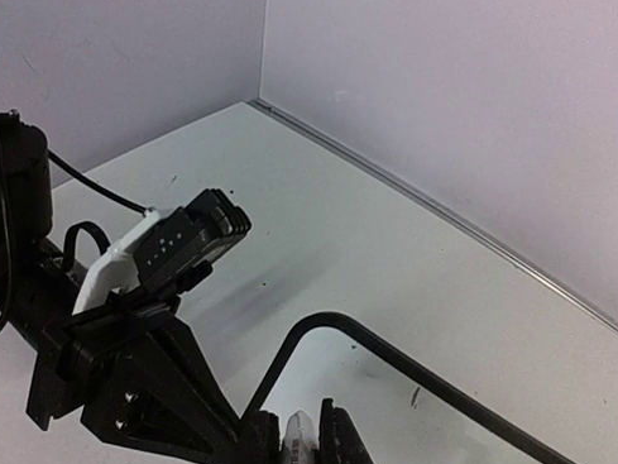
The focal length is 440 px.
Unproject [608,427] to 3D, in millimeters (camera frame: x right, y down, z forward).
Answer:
(299, 198, 335)

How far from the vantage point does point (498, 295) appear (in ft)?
1.471

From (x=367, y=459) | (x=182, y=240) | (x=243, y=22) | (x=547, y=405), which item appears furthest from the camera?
(x=243, y=22)

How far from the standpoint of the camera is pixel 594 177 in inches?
15.99

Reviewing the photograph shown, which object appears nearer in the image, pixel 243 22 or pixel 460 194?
pixel 460 194

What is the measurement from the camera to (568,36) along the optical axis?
357mm

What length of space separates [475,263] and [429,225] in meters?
0.074

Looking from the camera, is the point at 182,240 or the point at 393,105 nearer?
the point at 182,240

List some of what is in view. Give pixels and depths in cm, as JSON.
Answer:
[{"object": "white marker", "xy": [301, 462], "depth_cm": 7.6}]

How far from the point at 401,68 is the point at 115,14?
36.0 cm

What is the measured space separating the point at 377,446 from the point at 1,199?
0.205 m

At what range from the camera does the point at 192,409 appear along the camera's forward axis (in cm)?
18.7

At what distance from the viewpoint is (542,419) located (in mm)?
343

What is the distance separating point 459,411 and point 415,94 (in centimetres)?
44.8

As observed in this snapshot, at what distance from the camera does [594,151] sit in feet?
1.292

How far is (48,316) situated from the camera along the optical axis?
0.654 feet

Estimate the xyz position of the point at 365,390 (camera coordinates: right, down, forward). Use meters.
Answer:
(0.023, 0.064, 0.167)

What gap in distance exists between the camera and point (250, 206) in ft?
1.650
